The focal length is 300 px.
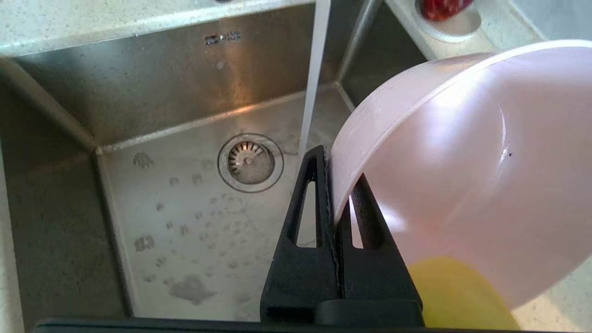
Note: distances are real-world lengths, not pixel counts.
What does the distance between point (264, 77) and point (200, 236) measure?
281 mm

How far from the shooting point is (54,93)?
0.372m

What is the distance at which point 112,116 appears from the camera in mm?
445

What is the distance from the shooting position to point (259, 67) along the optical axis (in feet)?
1.588

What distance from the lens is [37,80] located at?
0.347 meters

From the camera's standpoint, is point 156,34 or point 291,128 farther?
point 291,128

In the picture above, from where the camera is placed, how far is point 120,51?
36.0 centimetres

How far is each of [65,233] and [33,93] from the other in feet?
0.569

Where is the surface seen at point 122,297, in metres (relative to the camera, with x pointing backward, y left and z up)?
(-0.410, 0.240, -0.174)

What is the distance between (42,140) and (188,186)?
0.201 metres

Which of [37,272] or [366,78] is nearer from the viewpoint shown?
[37,272]

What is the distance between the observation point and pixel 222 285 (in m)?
0.452

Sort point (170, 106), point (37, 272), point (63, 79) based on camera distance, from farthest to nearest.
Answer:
point (170, 106)
point (63, 79)
point (37, 272)

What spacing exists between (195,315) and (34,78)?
1.194 feet

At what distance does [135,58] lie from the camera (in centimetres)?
37.8

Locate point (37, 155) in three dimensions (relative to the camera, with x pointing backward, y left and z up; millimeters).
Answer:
(-329, 286, 17)

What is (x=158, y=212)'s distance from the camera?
0.479m

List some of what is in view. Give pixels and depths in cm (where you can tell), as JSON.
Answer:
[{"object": "stream", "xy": [314, 69]}, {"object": "white saucer", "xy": [455, 32], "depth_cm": 41.0}, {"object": "pink bowl", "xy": [462, 162]}, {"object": "yellow sponge", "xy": [453, 296]}, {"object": "drain strainer", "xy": [249, 162], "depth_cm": 53.0}]
